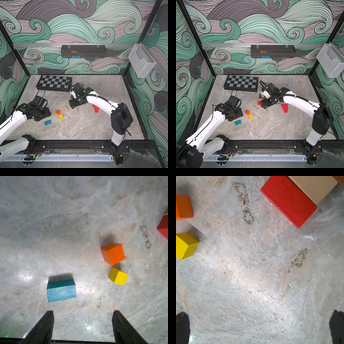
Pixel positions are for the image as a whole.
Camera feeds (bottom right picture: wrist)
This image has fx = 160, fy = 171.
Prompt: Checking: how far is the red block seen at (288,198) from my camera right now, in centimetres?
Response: approx. 16.7 cm

